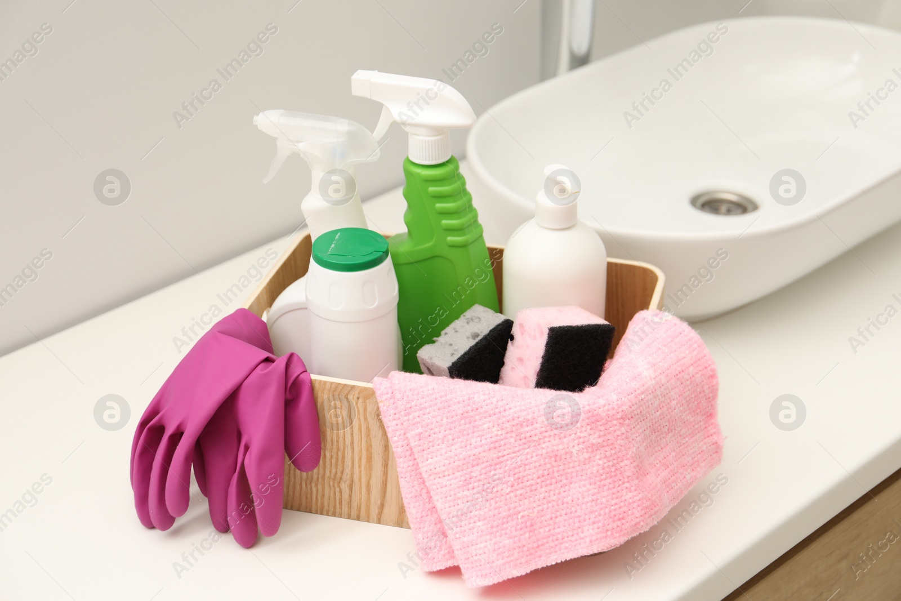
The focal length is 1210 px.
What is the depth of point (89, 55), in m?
1.137
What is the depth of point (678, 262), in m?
1.096
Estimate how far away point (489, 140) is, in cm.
127.8
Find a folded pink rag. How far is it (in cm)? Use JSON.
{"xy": [553, 454], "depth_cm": 90.0}
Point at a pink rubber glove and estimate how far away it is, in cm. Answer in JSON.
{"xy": [197, 410], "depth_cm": 92.5}
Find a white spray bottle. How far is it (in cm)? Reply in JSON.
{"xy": [320, 201], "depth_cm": 102.4}
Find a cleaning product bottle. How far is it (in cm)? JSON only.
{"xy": [432, 211], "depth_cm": 102.4}
